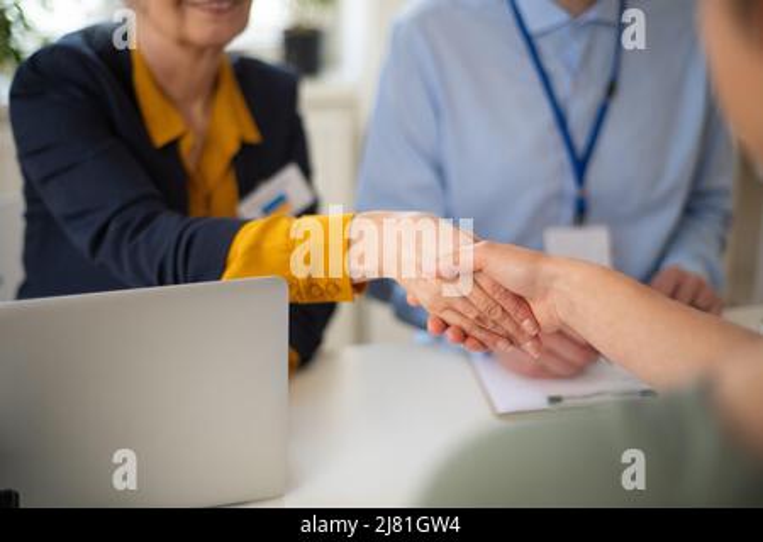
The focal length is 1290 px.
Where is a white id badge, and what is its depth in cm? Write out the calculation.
Position in the image: (278, 195)
Edge pixels: (239, 212), (309, 183)
Size in the image = √((309 - 239)² + (212 - 183)²) = 76 px
True size ≈ 8.1 cm
Depth = focal length × true size / size in the image = 1290 × 8.1 / 76 = 137.5 cm
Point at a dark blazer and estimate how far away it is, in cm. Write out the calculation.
Position in the image: (129, 178)
Edge pixels: (11, 114), (333, 307)
Size in the image = √((333 - 11)² + (307 - 114)²) = 375 px
True size ≈ 36.1 cm
Depth = focal length × true size / size in the image = 1290 × 36.1 / 375 = 124.2 cm
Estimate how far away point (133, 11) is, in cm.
121.1
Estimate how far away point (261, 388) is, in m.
1.08
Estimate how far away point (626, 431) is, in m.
0.92
